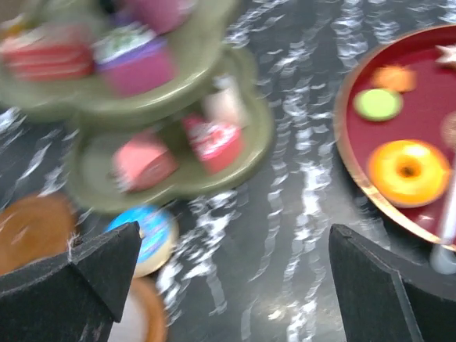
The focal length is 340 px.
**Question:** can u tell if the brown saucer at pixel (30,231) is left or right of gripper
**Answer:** left

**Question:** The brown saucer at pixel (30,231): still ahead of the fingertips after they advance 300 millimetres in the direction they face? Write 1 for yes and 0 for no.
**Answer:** 0

